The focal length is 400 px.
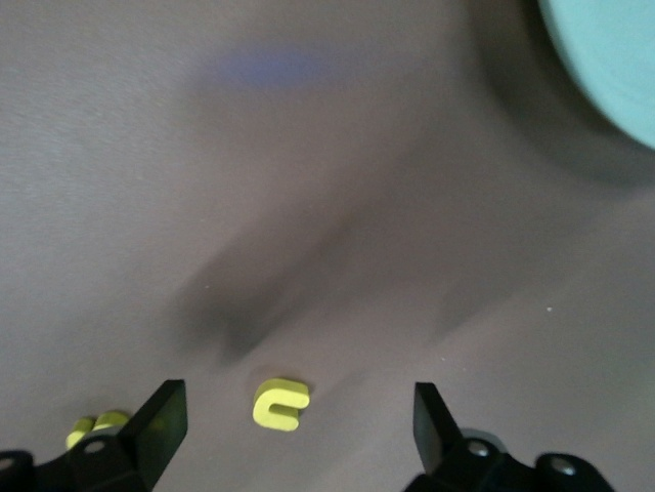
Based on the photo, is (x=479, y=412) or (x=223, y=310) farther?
(x=479, y=412)

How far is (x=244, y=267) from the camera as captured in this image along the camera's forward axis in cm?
16.6

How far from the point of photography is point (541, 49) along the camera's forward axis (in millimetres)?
152

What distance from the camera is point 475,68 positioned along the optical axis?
0.151 m

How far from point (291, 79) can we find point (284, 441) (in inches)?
6.72

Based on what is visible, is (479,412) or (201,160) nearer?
(201,160)

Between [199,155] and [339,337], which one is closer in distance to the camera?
[199,155]

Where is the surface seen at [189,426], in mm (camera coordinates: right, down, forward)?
(-68, 87, 190)

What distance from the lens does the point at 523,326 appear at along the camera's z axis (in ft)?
0.652

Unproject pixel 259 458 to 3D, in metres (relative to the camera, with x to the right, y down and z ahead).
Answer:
(-0.037, 0.109, 0.203)

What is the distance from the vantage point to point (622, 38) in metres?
0.148

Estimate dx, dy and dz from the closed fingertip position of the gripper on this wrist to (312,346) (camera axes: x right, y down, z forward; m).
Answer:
(0.003, -0.014, 0.021)

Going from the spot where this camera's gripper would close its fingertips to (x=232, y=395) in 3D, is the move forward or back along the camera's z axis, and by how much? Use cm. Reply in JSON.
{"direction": "forward", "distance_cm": 2.4}

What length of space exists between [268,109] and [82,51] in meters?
0.064

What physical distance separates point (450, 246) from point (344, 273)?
0.161ft

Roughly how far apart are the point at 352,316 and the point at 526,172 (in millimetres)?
98

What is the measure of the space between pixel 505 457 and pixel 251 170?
12.4 centimetres

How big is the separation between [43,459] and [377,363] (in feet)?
0.536

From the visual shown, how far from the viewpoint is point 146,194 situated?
150 mm

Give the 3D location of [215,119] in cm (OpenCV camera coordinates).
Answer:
(-4.2, -4.7, 14.4)

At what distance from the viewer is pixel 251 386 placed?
18.7 cm

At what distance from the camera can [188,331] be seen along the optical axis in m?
0.172

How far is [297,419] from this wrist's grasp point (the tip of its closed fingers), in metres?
0.036

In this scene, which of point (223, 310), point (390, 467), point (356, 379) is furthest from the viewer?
point (390, 467)

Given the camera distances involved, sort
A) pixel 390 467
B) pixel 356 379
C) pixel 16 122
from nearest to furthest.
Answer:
pixel 16 122
pixel 356 379
pixel 390 467

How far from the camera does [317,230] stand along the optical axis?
0.165 meters

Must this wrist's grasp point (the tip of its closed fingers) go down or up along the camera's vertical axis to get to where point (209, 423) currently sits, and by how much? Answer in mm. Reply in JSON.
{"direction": "down", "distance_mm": 26}
